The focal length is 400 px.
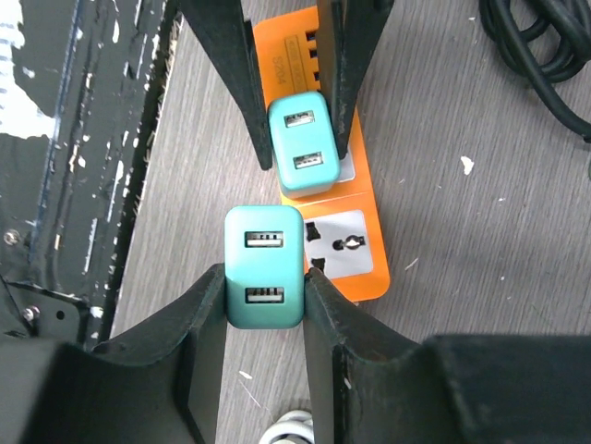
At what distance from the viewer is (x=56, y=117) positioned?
0.26 meters

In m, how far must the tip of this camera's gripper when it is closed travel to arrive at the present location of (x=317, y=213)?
0.07

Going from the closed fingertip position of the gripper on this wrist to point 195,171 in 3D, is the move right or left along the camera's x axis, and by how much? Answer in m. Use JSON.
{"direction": "left", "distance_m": 0.053}

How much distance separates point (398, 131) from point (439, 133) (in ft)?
0.07

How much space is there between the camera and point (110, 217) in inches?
10.22

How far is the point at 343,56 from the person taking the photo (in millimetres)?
146

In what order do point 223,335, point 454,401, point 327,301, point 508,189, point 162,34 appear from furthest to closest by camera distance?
point 162,34, point 508,189, point 223,335, point 327,301, point 454,401

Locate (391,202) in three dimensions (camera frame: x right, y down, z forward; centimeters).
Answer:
(5.7, -1.2, 24.0)

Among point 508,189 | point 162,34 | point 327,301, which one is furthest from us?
point 162,34

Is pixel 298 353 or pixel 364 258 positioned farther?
pixel 298 353

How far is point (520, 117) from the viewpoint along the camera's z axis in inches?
9.09

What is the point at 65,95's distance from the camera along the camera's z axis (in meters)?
0.26

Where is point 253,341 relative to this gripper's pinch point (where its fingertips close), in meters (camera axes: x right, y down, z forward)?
(-0.015, 0.056, 0.102)

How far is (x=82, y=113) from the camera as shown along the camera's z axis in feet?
0.86

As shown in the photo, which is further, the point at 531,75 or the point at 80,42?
the point at 80,42

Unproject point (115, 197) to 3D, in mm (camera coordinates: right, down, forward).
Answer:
(-120, -16, 259)

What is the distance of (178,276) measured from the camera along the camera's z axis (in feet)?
0.84

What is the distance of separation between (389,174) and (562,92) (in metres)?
0.10

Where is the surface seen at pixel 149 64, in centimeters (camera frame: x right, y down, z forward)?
(-9.5, -10.3, 25.5)

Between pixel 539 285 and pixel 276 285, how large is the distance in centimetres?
17.8

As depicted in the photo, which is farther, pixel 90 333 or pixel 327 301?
pixel 90 333

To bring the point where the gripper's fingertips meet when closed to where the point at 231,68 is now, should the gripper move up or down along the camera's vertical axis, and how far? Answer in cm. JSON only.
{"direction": "up", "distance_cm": 7.5}

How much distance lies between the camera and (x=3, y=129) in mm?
265

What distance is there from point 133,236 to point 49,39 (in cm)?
14.6

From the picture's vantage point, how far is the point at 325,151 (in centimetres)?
16.8

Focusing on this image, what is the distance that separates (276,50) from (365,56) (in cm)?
8.1
